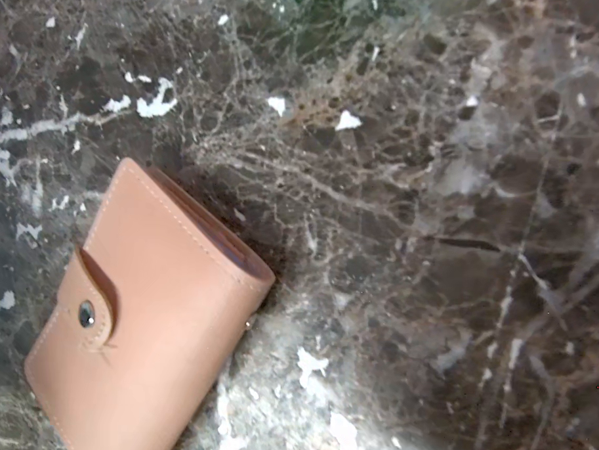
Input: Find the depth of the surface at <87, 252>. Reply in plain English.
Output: The camera is 0.199 m from the surface at <87, 252>.
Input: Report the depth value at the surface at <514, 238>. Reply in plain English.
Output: Close to 0.133 m.
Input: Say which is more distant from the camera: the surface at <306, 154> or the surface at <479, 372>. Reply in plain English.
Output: The surface at <306, 154> is farther.
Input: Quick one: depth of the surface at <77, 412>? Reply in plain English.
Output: Its depth is about 0.176 m.
